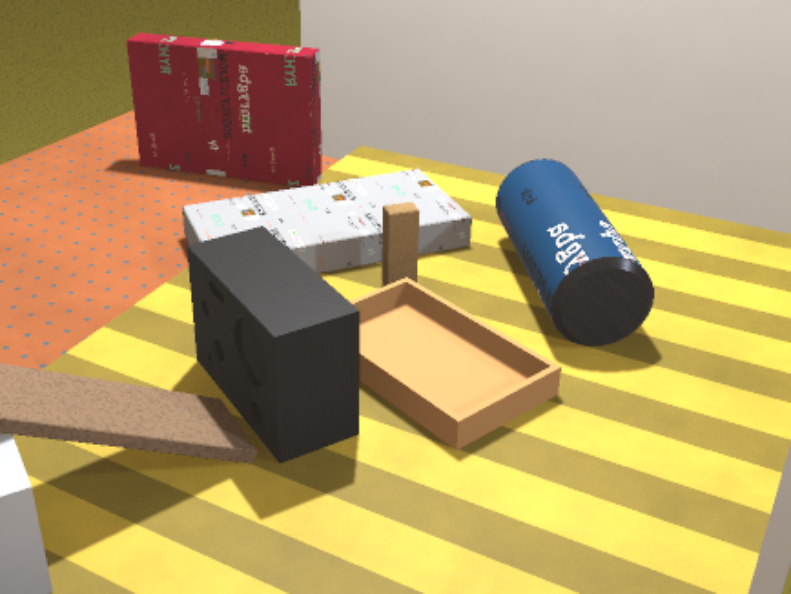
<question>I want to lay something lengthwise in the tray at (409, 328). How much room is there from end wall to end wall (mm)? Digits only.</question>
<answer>104</answer>
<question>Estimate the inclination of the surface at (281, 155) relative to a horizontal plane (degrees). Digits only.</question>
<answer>90</answer>
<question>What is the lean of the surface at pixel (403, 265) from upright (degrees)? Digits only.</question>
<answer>0</answer>
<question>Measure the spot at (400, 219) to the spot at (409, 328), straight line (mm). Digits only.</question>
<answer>63</answer>
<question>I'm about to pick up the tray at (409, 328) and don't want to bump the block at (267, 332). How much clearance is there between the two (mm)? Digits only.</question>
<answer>16</answer>
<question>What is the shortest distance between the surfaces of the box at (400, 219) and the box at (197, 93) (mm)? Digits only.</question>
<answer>138</answer>
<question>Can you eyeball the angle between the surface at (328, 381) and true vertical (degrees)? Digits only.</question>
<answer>0</answer>
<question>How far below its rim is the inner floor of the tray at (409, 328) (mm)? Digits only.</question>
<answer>13</answer>
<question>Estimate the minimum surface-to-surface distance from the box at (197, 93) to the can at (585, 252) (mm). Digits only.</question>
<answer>138</answer>
